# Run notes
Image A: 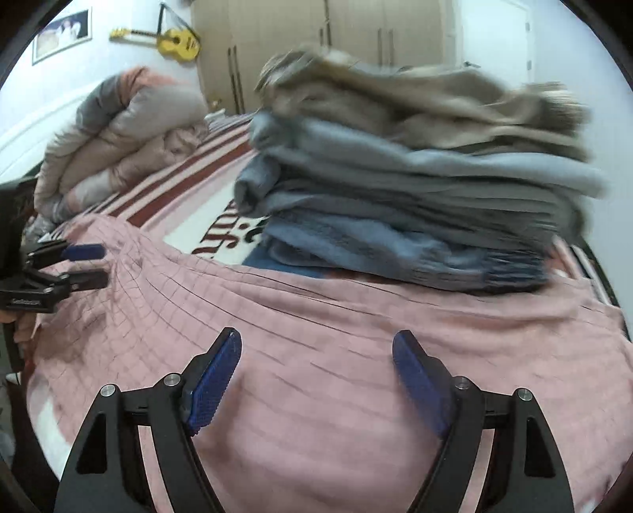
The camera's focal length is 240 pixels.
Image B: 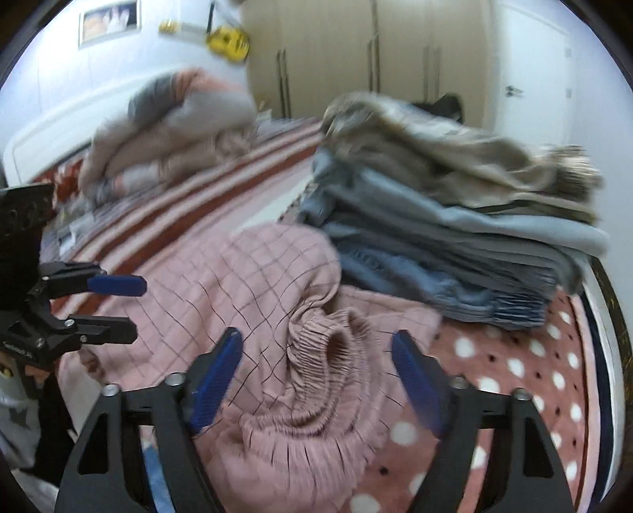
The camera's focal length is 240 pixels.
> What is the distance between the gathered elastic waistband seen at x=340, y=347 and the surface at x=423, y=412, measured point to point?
approximately 8.0 centimeters
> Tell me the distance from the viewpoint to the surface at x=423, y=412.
approximately 6.9 centimeters
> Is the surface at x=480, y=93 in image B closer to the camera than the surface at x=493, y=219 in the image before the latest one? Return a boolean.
false
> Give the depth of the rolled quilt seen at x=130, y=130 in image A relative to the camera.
approximately 42.2 centimeters
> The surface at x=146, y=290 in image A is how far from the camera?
approximately 18.1 centimeters
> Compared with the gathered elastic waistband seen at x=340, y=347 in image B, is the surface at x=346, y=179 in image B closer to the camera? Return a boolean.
false
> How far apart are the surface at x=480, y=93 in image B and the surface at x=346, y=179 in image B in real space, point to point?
approximately 188.5 centimeters
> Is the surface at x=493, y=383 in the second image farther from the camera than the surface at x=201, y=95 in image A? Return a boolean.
false
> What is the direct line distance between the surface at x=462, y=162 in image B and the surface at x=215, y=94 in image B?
approximately 63.4 centimeters
